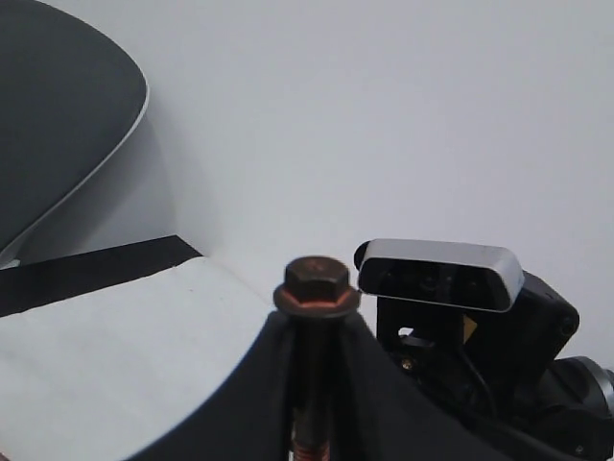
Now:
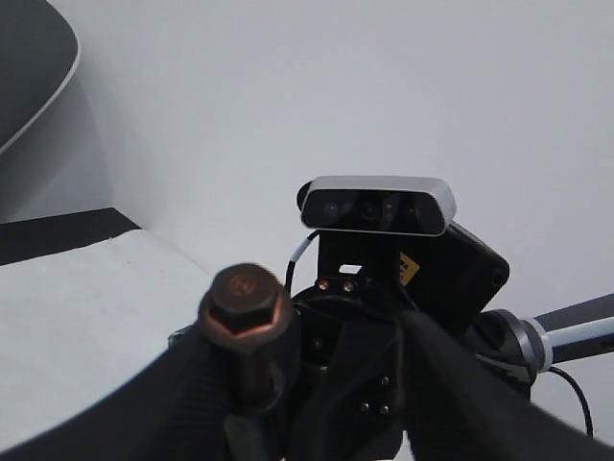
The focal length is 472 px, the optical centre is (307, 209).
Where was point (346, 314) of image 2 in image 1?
moved
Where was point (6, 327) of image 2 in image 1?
[79, 358]
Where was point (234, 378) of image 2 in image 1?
on the gripper
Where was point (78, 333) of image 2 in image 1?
[144, 363]
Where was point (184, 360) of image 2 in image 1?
on the gripper
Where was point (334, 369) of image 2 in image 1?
moved
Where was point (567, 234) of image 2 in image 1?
out of view
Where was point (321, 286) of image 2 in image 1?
moved
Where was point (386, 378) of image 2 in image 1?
moved
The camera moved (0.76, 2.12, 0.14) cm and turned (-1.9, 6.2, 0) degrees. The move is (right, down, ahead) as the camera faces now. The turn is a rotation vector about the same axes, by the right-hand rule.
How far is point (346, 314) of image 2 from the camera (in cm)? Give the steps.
Same point in image 1: it moved, so can't triangulate
Depth by eye ≈ 20.2 cm
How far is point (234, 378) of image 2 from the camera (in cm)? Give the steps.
Same point in image 1: it moves with the camera, so can't triangulate
Depth by eye ≈ 10.3 cm
